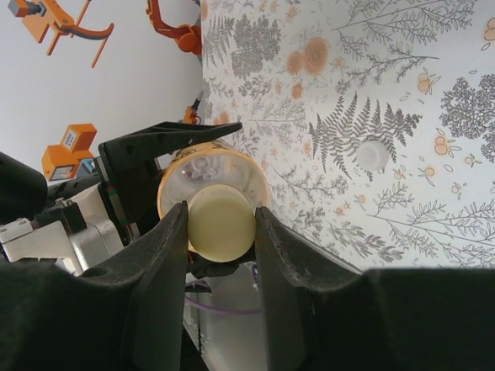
- If the robot finishes with the white cup and moves on to the white cap at 373,155, is its sideways motion in the image to the left or right?
- Right
- Sliding the white cap at 373,155 straight sideways in the image until it meets the white cup, which direction would it travel: left or right?
- Left
- If a flash went off at the camera, which object would its light reach first, the white cap at 373,155 or the white cup?
- The white cup
- To bring the camera into contact with one of the white cap at 373,155 or the white cup, which needs more travel?
- The white cap
